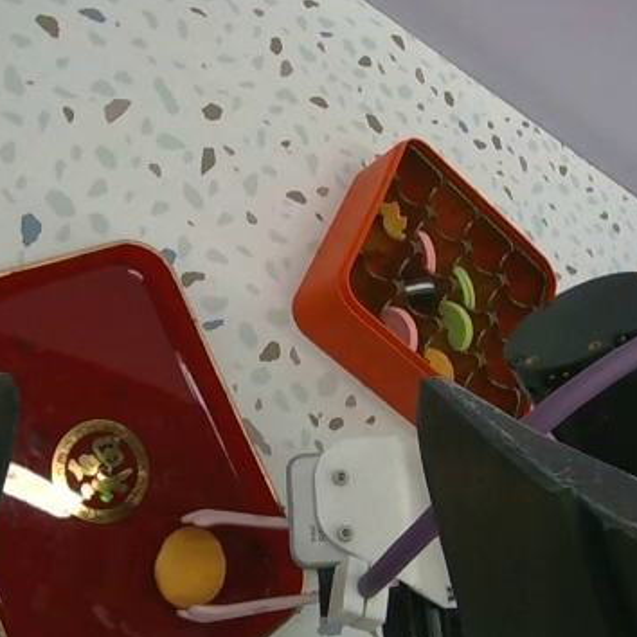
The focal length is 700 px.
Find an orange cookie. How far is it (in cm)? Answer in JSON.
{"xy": [193, 560], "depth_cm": 38.4}
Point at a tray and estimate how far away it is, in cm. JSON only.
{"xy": [92, 330], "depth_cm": 41.2}
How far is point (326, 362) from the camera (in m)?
0.500
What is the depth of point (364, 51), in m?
0.666
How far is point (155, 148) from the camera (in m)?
0.490
